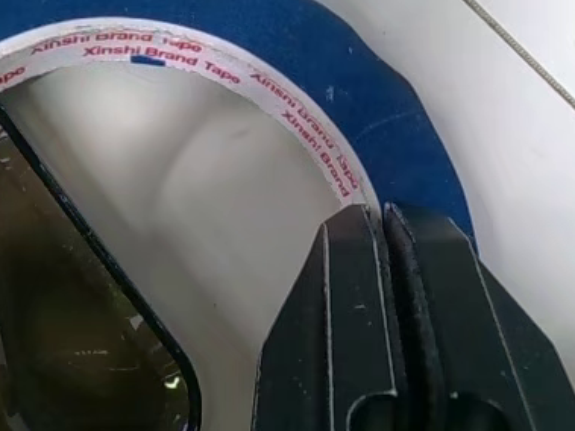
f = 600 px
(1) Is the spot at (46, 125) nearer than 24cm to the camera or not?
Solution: yes
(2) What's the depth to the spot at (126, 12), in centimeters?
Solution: approximately 10.6cm
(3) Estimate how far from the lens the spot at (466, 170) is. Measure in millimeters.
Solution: approximately 135mm
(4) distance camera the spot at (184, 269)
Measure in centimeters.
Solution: approximately 11.9cm
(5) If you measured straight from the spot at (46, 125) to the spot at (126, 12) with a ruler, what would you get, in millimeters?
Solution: approximately 30mm
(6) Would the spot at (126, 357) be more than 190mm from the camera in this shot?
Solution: no
